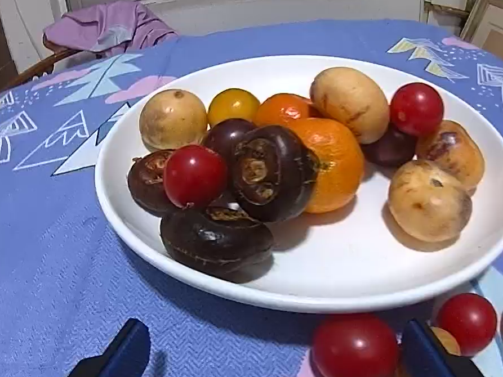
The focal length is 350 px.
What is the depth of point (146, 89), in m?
0.320
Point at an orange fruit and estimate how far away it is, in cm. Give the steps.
Position in the image: (331, 140)
Edge pixels: (319, 118), (340, 208)
Size in pixels = √((340 - 319)² + (208 - 118)²) = 92 px
Real size ≈ 4.4 cm
Depth = focal length · real size / size in pixels = 350 · 4.4 / 92 = 16.7 cm
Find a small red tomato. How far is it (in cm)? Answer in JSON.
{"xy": [415, 108], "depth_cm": 16.0}
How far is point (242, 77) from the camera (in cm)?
27.5
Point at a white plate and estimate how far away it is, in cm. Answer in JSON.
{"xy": [343, 260], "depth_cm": 16.1}
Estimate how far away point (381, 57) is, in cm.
37.4
